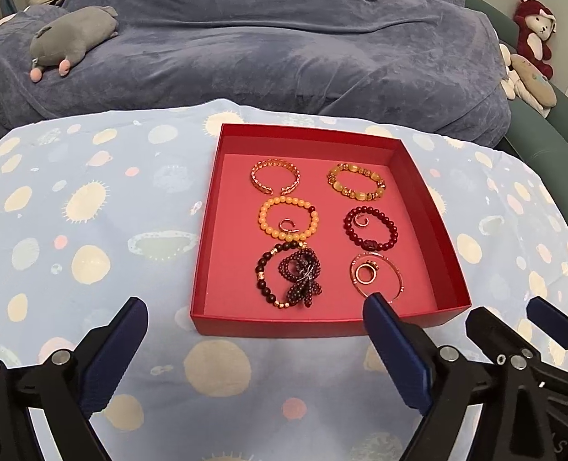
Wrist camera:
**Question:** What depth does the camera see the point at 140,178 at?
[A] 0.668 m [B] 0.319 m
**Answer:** [B]

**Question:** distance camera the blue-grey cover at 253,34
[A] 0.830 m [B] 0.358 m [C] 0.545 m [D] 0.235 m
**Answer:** [A]

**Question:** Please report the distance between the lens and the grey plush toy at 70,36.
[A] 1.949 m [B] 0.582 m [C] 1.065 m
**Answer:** [B]

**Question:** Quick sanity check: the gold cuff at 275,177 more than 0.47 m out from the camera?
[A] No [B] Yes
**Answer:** [A]

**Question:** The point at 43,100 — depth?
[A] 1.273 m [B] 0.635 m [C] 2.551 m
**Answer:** [B]

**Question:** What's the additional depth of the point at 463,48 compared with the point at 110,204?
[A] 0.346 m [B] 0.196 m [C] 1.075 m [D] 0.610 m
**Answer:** [D]

